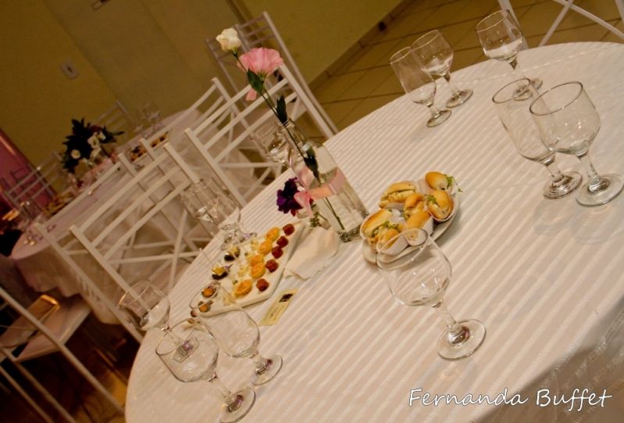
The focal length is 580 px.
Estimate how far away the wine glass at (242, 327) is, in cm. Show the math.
Opposite edges: (200, 290), (273, 378)
True span ≈ 21.8 cm
Span in the image = √((273 - 200)² + (378 - 290)²) = 114 px
Distance from the camera = focal length × true span / span in the image = 580 × 21.8 / 114 = 110.9 cm
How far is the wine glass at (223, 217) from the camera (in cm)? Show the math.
Opposite edges: (189, 185), (241, 245)
True span ≈ 23.7 cm
Span in the image = √((241 - 189)² + (245 - 185)²) = 79 px
Distance from the camera = focal length × true span / span in the image = 580 × 23.7 / 79 = 174.0 cm
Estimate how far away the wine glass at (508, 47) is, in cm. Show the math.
Opposite edges: (502, 9), (537, 89)
True span ≈ 21.8 cm
Span in the image = √((537 - 502)² + (89 - 9)²) = 87 px
Distance from the camera = focal length × true span / span in the image = 580 × 21.8 / 87 = 145.3 cm
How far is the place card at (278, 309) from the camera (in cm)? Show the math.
Opposite edges: (291, 288), (265, 325)
True span ≈ 10.4 cm
Span in the image = √((291 - 265)² + (325 - 288)²) = 45 px
Distance from the camera = focal length × true span / span in the image = 580 × 10.4 / 45 = 134.0 cm
